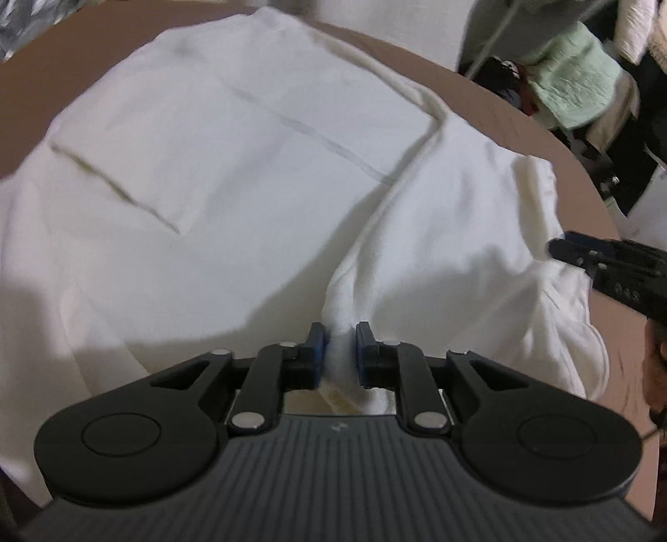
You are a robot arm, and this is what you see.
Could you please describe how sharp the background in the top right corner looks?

The background in the top right corner looks somewhat blurry.

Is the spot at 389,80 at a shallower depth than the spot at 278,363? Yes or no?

No

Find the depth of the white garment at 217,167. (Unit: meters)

Roughly 0.230 meters

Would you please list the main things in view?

White garment, brown table, black grippers, background fabrics

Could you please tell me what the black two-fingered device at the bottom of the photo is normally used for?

Gripping and holding objects

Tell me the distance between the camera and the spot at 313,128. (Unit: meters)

Roughly 0.295 meters

